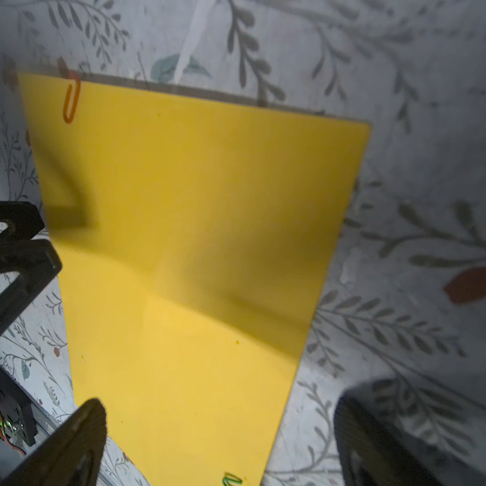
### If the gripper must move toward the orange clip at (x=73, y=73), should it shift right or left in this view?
Left.

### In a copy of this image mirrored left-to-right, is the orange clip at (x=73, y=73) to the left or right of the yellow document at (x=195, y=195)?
Right.

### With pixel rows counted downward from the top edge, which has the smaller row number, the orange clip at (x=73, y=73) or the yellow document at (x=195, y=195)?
The orange clip.

